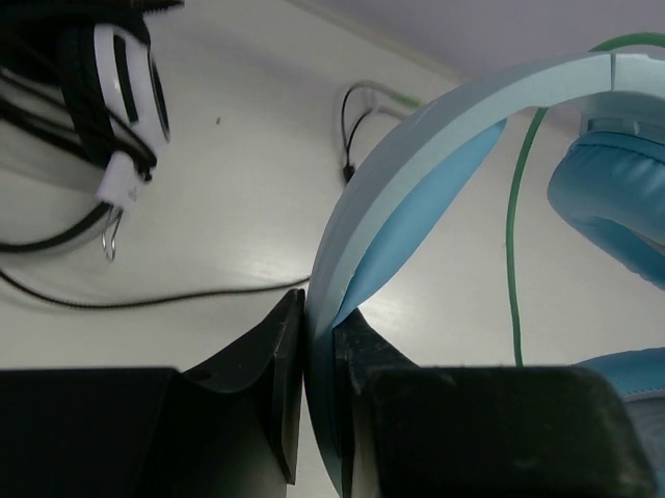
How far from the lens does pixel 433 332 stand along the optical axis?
0.416m

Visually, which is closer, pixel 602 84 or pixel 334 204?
pixel 602 84

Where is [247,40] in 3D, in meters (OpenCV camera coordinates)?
(-0.087, -0.212, 0.400)

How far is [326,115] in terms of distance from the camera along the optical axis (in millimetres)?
418

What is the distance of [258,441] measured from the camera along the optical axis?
0.063 metres

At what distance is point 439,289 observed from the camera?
0.428 metres

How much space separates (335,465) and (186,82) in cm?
35.7

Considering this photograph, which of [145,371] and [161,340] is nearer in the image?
[145,371]

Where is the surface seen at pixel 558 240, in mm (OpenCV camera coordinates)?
(283, -19, 512)

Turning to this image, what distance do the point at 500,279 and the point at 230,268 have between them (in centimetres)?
30.1

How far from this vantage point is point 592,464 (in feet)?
0.096

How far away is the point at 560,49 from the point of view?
1.476ft

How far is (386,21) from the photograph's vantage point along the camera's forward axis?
1.494 feet

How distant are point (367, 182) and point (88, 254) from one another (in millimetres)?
283

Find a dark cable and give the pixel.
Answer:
(156, 303)

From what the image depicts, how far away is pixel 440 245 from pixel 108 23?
1.137ft

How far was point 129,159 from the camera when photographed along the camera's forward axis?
0.904 ft

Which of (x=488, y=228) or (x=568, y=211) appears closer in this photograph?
(x=568, y=211)
